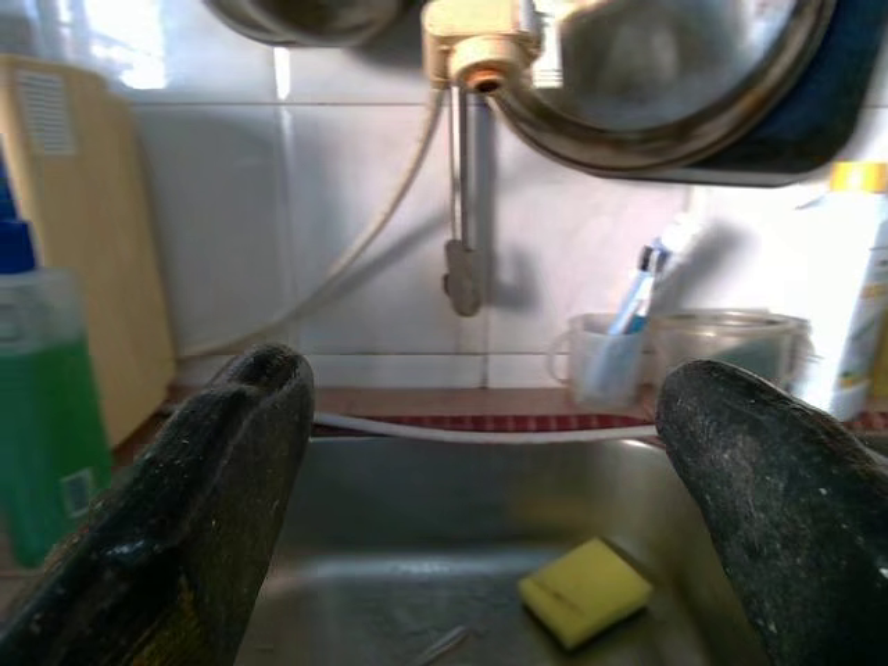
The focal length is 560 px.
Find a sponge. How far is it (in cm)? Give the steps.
Location: (586, 591)
Edges: (565, 554), (608, 627)
Apparent size = sqrt((608 - 565)^2 + (627 - 554)^2) = 85 px
Real size ≈ 7.0 cm
Depth = focal length * real size / apparent size = 560 * 7.0 / 85 = 46.1 cm
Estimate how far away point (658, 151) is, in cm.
46.2
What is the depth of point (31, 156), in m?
0.342
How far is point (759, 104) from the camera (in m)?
0.437
